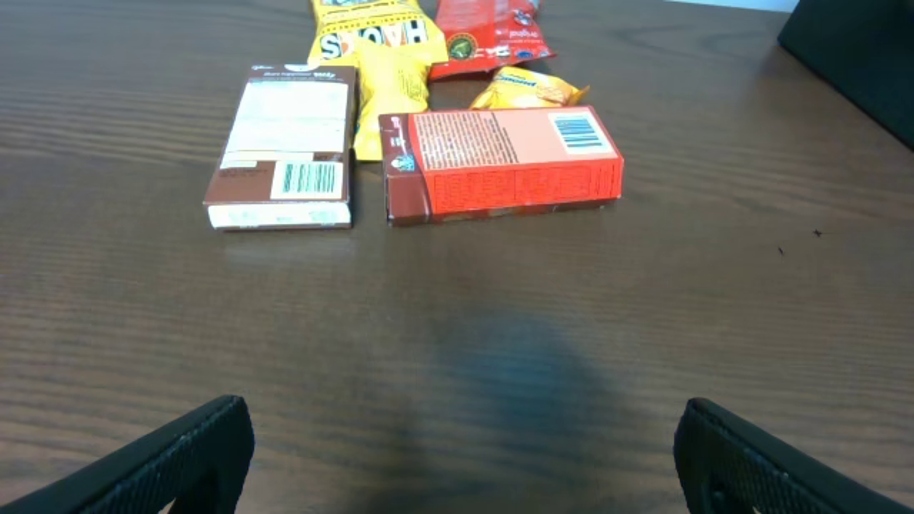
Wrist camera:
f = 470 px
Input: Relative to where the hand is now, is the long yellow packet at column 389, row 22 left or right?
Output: left
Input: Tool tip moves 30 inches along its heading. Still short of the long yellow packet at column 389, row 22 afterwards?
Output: No
